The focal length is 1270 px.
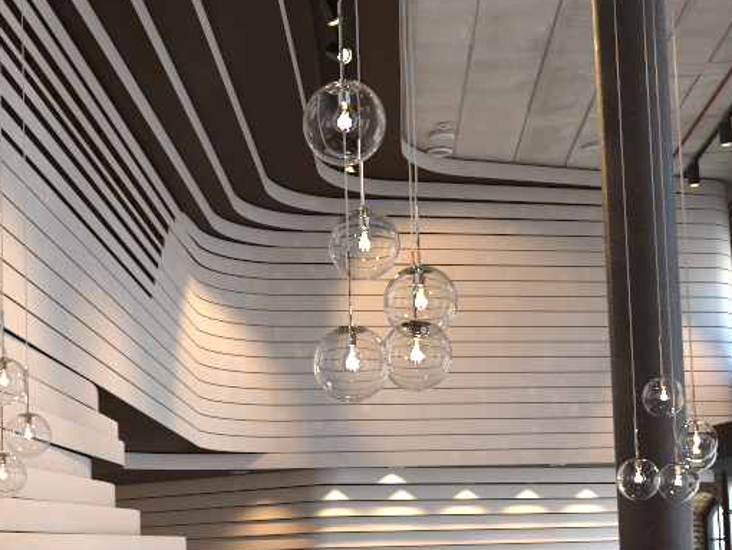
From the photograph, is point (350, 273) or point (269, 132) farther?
point (269, 132)

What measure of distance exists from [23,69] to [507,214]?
27.6 feet

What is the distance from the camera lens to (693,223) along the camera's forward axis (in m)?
15.7

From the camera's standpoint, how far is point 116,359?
9354 millimetres

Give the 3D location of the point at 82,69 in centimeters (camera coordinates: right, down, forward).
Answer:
(-198, -142, 911)

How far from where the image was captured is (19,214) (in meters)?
7.08

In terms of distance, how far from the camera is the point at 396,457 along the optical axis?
46.9ft

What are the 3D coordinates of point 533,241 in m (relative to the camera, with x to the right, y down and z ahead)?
(1.96, -0.37, 15.21)

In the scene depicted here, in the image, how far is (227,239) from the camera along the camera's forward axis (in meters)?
14.2

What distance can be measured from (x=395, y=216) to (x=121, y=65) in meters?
5.69

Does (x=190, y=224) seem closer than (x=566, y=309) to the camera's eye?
Yes

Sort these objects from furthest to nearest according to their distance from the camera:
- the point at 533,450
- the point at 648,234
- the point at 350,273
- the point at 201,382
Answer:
the point at 533,450 → the point at 201,382 → the point at 648,234 → the point at 350,273

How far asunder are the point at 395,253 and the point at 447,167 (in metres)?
11.7

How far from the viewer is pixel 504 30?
11434mm

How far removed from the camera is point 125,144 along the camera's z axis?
10.5 m

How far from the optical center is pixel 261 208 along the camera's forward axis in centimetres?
1429

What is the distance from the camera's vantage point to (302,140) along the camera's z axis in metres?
12.8

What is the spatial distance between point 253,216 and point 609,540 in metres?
6.44

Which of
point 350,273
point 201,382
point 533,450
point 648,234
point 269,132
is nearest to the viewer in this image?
point 350,273

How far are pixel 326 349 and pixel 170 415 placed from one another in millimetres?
8972

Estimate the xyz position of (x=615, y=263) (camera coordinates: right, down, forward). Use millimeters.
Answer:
(1302, -52, 6767)

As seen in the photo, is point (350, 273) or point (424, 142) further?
point (424, 142)

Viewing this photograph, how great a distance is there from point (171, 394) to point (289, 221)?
3.49 meters
